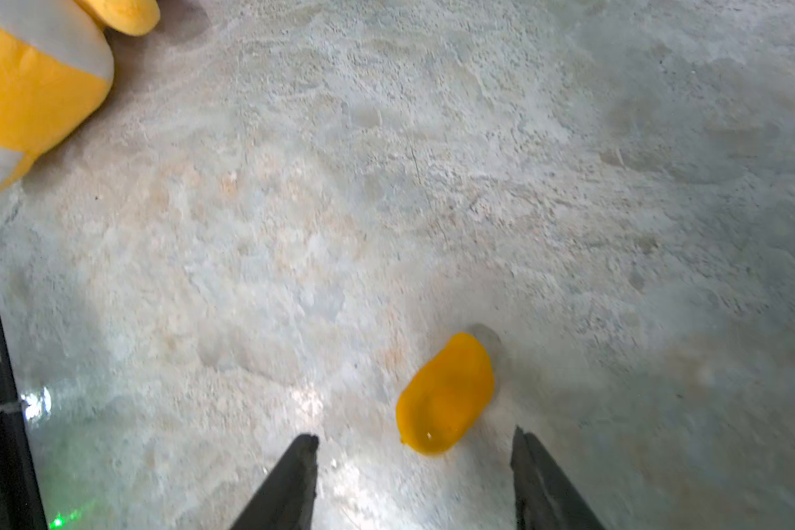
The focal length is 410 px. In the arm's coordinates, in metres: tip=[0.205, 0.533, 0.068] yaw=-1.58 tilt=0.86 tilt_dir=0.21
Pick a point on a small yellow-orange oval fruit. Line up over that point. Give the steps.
Small yellow-orange oval fruit: pixel (441, 403)
Going straight down, the gripper lands at: (436, 440)
Error right in the picture ≈ 0.003 m
Error up in the picture ≈ 0.011 m
Picture right, in the arm's axes = (cos(yaw), sin(yaw)) = (cos(-1.58), sin(-1.58)) = (-0.009, -1.000)
Picture up, in the arm's axes = (-sin(yaw), cos(yaw)) = (1.000, -0.009)
Move = error right × picture right + error up × picture up = 0.003 × (-0.009, -1.000) + 0.011 × (1.000, -0.009) = (0.011, -0.003) m
New position = tip + move = (0.205, 0.533) + (0.011, -0.003) = (0.216, 0.530) m
Distance to move = √(0.011² + (-0.003)²) = 0.011 m
Lined up before moving (within 0.02 m)? 0.011 < 0.02, so yes
